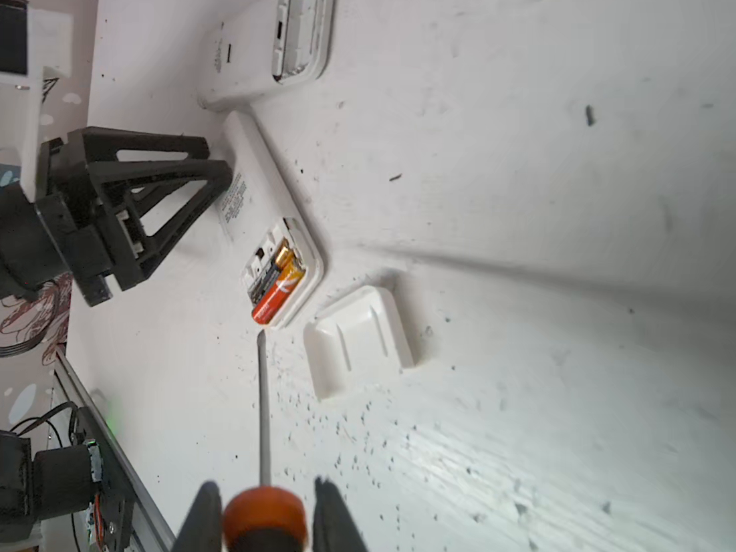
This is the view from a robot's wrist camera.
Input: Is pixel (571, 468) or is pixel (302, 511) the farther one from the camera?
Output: Pixel (571, 468) is further.
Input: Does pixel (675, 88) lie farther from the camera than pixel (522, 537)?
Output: no
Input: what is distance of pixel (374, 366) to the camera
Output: Close to 20.3 cm.
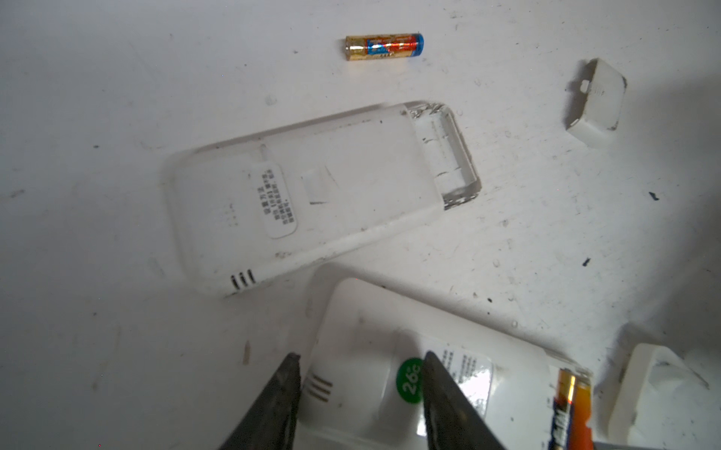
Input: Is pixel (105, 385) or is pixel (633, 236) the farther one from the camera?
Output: Pixel (633, 236) is further.
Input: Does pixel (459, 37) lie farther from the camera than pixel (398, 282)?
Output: yes
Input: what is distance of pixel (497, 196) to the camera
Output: Close to 13.6 cm.
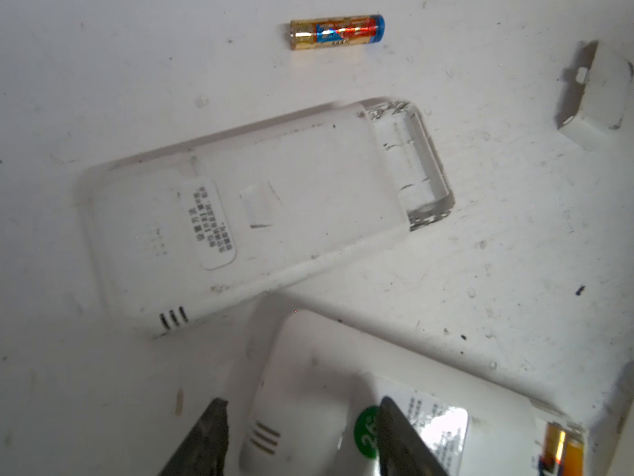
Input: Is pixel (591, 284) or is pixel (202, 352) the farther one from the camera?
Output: Pixel (591, 284) is further.
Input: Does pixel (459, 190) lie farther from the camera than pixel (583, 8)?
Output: no
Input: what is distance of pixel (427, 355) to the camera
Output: Close to 12.3 cm.
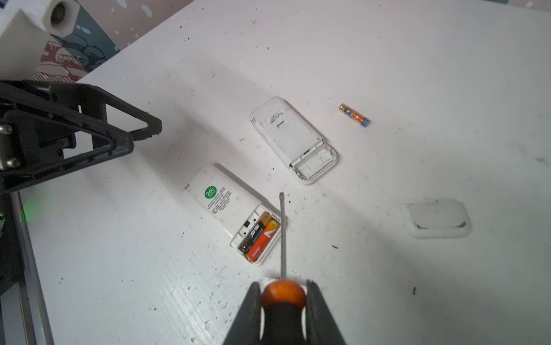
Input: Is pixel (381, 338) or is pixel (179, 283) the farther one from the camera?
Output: Pixel (179, 283) is further.
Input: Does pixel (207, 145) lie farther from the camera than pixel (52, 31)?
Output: yes
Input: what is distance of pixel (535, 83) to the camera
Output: Close to 24.0 cm.
